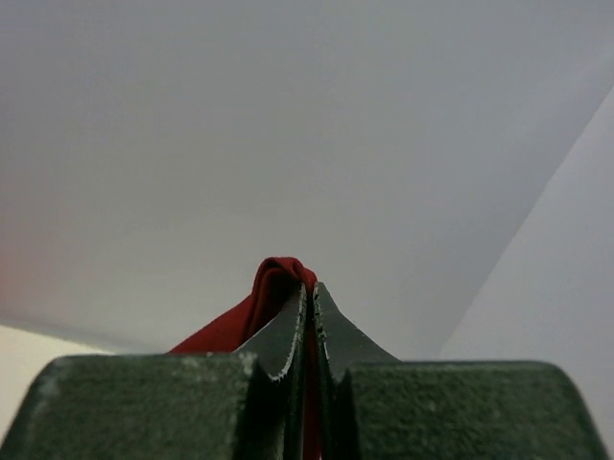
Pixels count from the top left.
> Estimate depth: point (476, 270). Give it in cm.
74.1 centimetres
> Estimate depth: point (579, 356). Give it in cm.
52.6 centimetres
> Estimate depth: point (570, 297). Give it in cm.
57.1 centimetres
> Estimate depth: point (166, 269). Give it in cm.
75.2 centimetres
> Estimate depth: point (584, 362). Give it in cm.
51.7 centimetres
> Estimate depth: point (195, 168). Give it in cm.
66.0 centimetres
